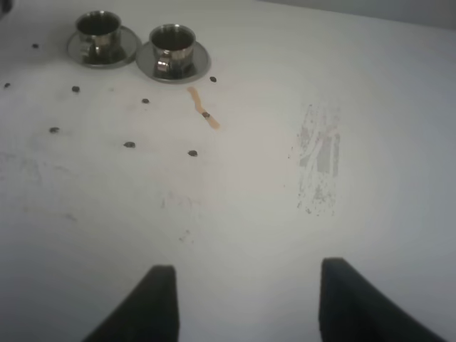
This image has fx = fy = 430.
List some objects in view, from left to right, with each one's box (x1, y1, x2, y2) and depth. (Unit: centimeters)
1. metal saucer: [67, 26, 141, 69]; 60.3 cm
2. metal cup: [76, 11, 121, 59]; 58.3 cm
3. metal saucer: [136, 42, 210, 83]; 58.3 cm
4. metal cup: [150, 24, 196, 76]; 58.4 cm

